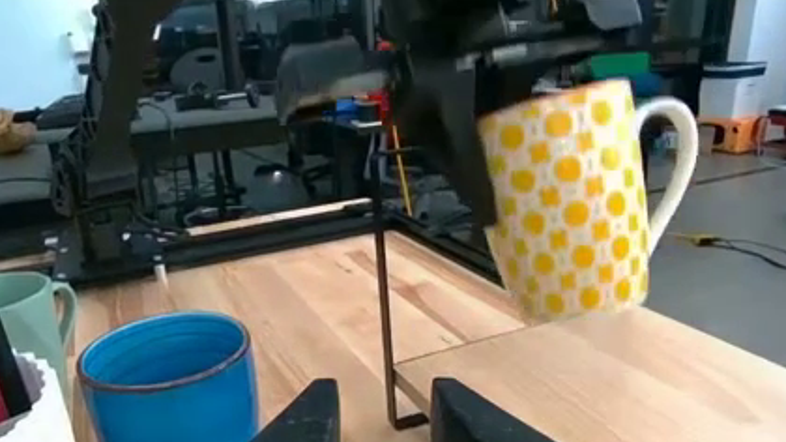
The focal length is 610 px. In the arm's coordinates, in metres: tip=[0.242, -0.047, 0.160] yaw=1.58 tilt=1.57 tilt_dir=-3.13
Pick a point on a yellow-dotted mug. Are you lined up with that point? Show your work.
Yellow-dotted mug: pixel (582, 193)
Spot straight below the gripper: below the image
Offset right in the image ≈ 0.103 m
Offset up in the image ≈ 0.182 m
Image right, in the arm's axes = (cos(yaw), sin(yaw)) = (cos(1.58), sin(1.58)) = (-0.009, 1.000)
Image up, in the arm's axes = (-sin(yaw), cos(yaw)) = (-1.000, -0.009)
Move = offset right × image right + offset up × image up = 0.103 × (-0.009, 1.000) + 0.182 × (-1.000, -0.009) = (-0.183, 0.101) m
Goal = tip + move = (0.242, -0.047) + (-0.183, 0.101) = (0.059, 0.054) m
Length of the move = √((-0.183)² + 0.101²) = 0.209 m
Lined up (within 0.02 m)? 0.209 ≥ 0.02, so no
